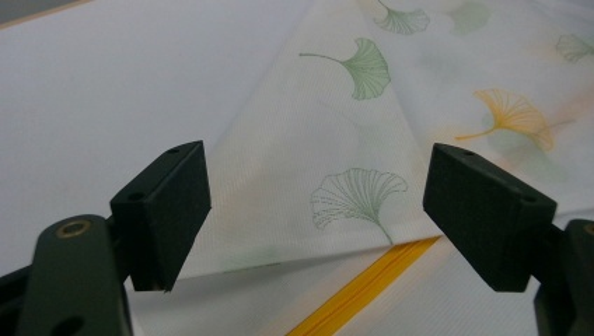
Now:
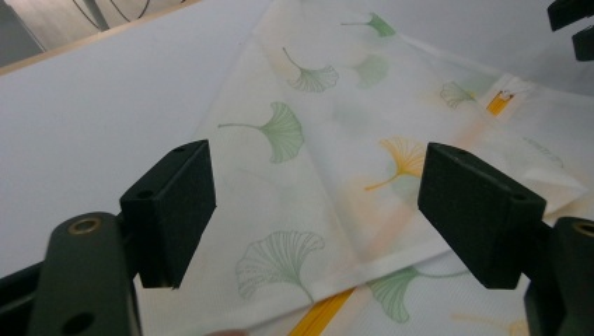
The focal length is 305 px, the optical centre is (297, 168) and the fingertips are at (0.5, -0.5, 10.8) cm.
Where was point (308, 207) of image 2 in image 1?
[392, 148]
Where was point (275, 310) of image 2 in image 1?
[350, 244]
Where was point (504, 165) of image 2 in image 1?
out of view
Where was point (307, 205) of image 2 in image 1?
[390, 145]
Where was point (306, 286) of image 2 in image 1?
[384, 226]
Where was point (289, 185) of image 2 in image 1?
[371, 124]
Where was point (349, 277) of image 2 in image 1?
[433, 225]
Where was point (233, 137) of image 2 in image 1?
[314, 68]
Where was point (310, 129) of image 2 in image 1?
[396, 70]
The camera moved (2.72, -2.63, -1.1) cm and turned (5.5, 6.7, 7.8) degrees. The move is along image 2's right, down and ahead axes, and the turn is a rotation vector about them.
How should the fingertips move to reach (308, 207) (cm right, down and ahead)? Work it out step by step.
Same point in image 1: (392, 148)
Lens distortion: small
Corrected for the turn = (392, 148) rotated by (-5.5, -6.7, -7.8) degrees = (352, 167)
Shift in x = 352 - 308 = 44 px
Pixels from centre = 352 - 297 = 55 px
Depth = (focal length * move right - pixels from centre * move ahead) / shift = (305 * 2.72 - 55 * (-1.1)) / 44 = (829.6 - (-60.5)) / 44 = 890.1 / 44 = 20.2 cm
Right of the camera = (x - centre x) * depth / focal length = (308 - 297) * 20.2 / 305 = 0.7 cm
Down from the camera = (y - centre y) * depth / focal length = (207 - 168) * 20.2 / 305 = 2.6 cm
Offset = (right, down, depth) - fingertips = (0.7, 2.6, 20.2) - (0.5, -0.5, 10.8) = (0.2, 3.1, 9.4) cm
Would closing now pinch that exact spot? no
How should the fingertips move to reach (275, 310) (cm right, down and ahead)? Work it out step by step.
Same point in image 1: (350, 244)
Lens distortion: small
Corrected for the turn = (350, 244) rotated by (-5.5, -6.7, -7.8) degrees = (327, 269)
Shift in x = 327 - 275 = 52 px
Pixels from centre = 327 - 297 = 30 px
Depth = (focal length * move right - pixels from centre * move ahead) / shift = (305 * 2.72 - 30 * (-1.1)) / 52 = (829.6 - (-33)) / 52 = 862.6 / 52 = 16.6 cm
Right of the camera = (x - centre x) * depth / focal length = (275 - 297) * 16.6 / 305 = -1.2 cm
Down from the camera = (y - centre y) * depth / focal length = (310 - 168) * 16.6 / 305 = 7.7 cm
Offset = (right, down, depth) - fingertips = (-1.2, 7.7, 16.6) - (0.5, -0.5, 10.8) = (-1.7, 8.2, 5.8) cm
Would closing now pinch that exact spot? no
